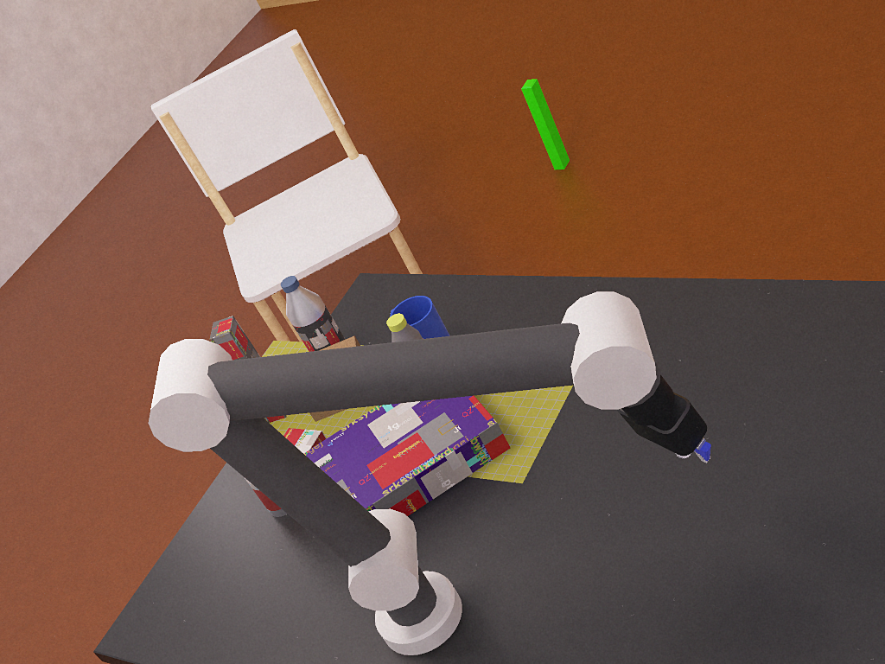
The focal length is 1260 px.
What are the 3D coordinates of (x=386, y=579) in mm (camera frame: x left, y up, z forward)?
(71, -317, 1610)

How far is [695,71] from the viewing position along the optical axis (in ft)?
13.00

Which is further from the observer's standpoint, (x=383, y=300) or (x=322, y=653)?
(x=383, y=300)

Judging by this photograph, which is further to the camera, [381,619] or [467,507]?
[467,507]

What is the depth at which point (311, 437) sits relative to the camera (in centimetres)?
208.2

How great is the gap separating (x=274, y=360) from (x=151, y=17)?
13.926 ft

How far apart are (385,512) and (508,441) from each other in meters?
0.33

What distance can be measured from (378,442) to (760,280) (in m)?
0.65

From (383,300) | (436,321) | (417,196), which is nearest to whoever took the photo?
(436,321)

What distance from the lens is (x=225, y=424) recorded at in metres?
1.43

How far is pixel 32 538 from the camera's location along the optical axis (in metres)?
3.51

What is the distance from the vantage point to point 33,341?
434.5 centimetres

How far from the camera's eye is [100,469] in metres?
3.62

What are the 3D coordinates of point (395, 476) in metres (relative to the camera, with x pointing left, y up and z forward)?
(0.071, -0.217, 1.886)

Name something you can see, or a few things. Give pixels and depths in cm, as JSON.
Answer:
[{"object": "box", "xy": [410, 451], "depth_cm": 191.4}]

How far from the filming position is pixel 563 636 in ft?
5.33

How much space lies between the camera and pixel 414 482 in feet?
6.15

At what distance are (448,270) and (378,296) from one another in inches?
52.32
